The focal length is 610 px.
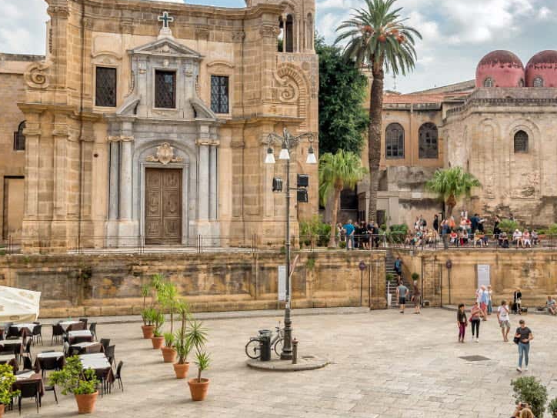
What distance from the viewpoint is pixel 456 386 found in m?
14.4

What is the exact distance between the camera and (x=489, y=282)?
29624 mm

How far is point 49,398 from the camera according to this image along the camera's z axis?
13.3m

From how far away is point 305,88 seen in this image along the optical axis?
35.8 m

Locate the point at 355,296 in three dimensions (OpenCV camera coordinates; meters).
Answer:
(3.38, 3.89, 27.13)

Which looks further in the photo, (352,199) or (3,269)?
(352,199)

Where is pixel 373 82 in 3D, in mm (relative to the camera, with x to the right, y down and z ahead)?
(5647, -7520, 36520)

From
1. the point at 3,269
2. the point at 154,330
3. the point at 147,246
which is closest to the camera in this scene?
the point at 154,330

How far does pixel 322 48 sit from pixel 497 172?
47.9 feet

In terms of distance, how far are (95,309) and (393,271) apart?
1459cm

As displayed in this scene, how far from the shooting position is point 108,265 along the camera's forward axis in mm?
23787

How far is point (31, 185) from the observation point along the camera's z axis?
25.4m

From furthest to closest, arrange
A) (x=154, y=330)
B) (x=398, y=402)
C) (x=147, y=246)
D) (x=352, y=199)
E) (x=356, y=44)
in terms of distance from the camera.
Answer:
(x=352, y=199) → (x=356, y=44) → (x=147, y=246) → (x=154, y=330) → (x=398, y=402)

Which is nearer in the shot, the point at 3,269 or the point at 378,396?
the point at 378,396

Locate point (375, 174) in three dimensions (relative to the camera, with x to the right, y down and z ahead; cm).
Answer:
(563, -202, 3582)

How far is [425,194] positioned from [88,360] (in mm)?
32742

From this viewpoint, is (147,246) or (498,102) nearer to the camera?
(147,246)

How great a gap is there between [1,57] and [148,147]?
60.0 feet

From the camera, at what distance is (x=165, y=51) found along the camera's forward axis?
2771 cm

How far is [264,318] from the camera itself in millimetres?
24409

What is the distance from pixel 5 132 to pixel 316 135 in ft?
55.1

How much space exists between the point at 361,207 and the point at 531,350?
1052 inches

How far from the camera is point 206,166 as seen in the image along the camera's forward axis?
2807cm
